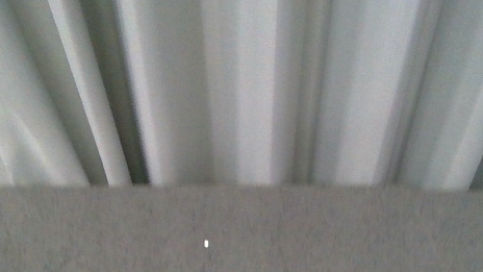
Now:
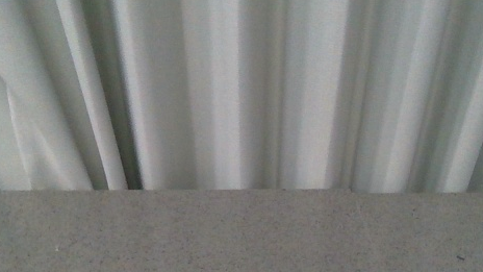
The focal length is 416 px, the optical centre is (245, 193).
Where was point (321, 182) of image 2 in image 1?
[368, 179]
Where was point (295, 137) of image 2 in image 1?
[338, 123]
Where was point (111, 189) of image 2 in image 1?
[112, 183]
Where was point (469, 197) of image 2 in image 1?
out of view
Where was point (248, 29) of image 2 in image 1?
out of view
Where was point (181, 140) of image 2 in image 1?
[197, 125]
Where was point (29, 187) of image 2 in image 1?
[11, 181]
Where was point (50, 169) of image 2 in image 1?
[35, 161]
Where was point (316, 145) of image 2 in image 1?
[367, 135]
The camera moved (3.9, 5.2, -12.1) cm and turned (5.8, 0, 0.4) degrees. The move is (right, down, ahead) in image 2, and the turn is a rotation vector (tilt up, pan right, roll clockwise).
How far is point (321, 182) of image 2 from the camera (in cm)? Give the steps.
Match in image 1: (368, 179)
Lens distortion: small
With the camera's turn undone = (368, 179) rotated by (-5.8, 0, -0.4) degrees = (368, 220)
Disparity in x = 368 - 321 = 47 px
Pixels from centre = 368 - 245 = 123 px
Depth = (focal length · move right - pixels from centre · move ahead) / disparity = (416 · 3.9 - 123 · (-12.1)) / 47 = (1622.4 - (-1488.3)) / 47 = 3110.7 / 47 = 66.2 cm
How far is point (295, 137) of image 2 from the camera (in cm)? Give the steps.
Match in image 1: (338, 123)
Lens distortion: small
With the camera's turn undone = (338, 123) rotated by (-5.8, 0, -0.4) degrees = (337, 165)
Disparity in x = 337 - 295 = 42 px
Pixels from centre = 337 - 245 = 92 px
Depth = (focal length · move right - pixels from centre · move ahead) / disparity = (416 · 3.9 - 92 · (-12.1)) / 42 = (1622.4 - (-1113.2)) / 42 = 2735.6 / 42 = 65.1 cm
